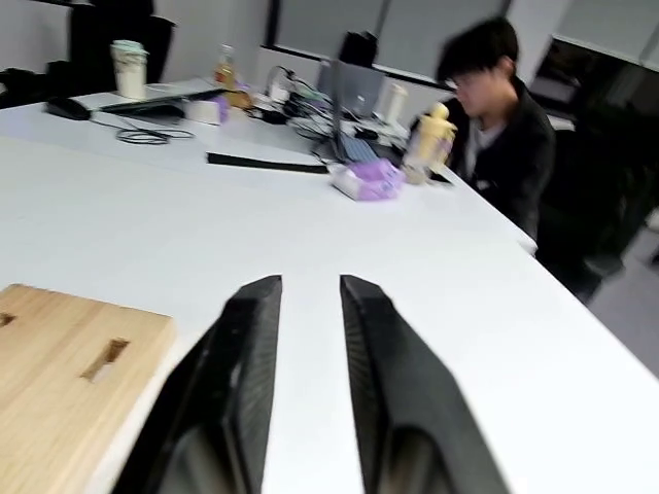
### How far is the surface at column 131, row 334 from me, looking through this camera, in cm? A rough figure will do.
24

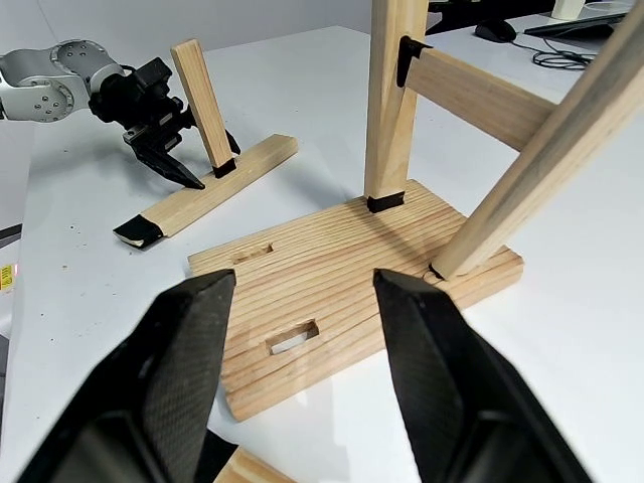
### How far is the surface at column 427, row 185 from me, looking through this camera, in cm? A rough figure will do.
34

